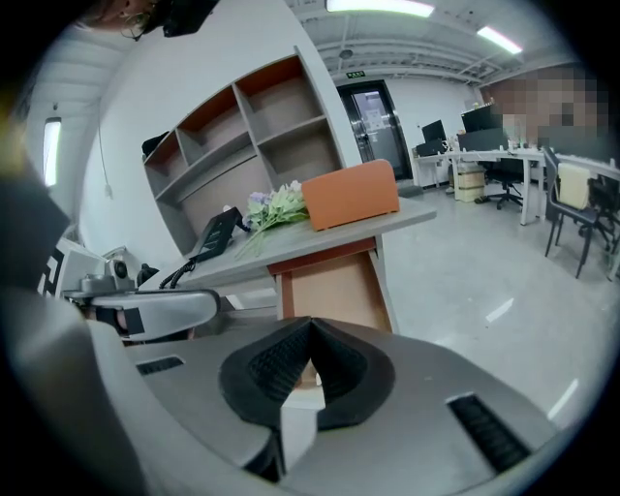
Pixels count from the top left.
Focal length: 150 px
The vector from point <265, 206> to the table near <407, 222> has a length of thirty-five centimetres.
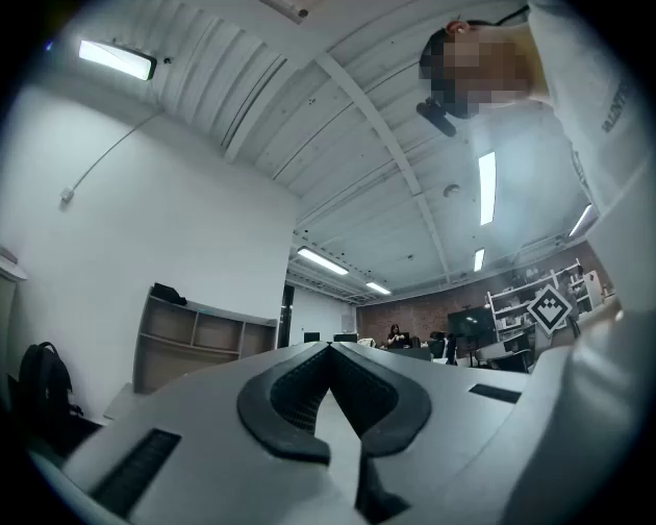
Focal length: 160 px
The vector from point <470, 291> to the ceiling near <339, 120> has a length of five hundred thirty-one centimetres.
